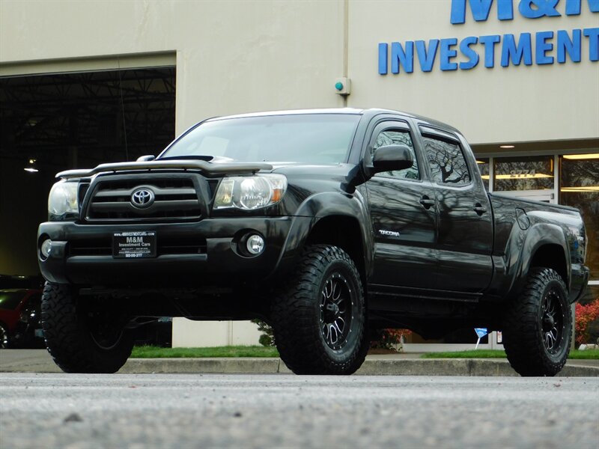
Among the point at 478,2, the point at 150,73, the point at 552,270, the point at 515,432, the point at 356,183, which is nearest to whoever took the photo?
the point at 515,432

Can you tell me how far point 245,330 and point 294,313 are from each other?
1221 cm

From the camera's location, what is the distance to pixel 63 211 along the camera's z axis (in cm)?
798

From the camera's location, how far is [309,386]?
5500 mm

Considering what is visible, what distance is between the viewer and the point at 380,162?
25.9 ft

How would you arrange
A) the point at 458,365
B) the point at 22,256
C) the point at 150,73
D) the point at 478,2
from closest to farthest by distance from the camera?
the point at 458,365 → the point at 478,2 → the point at 150,73 → the point at 22,256

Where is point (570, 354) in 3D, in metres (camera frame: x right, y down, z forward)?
(3.24, 1.55, 14.32)

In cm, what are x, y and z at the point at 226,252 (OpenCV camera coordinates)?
(-44, 17, 722)

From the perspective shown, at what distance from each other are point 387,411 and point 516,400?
2.84 feet

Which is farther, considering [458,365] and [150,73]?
[150,73]

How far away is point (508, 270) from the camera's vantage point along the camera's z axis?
376 inches

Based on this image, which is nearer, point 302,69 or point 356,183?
point 356,183

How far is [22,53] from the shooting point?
2172cm

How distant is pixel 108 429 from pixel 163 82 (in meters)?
31.8

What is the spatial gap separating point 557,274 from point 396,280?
240cm

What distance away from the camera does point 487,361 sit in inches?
526

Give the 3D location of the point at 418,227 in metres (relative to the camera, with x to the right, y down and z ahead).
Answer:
(0.85, 0.02, 8.56)

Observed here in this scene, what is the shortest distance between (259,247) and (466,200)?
8.33 ft

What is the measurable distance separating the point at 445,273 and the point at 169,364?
598 centimetres

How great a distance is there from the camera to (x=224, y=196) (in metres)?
7.36

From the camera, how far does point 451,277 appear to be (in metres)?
8.92

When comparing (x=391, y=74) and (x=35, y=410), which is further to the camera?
(x=391, y=74)

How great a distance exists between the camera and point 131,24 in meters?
20.8
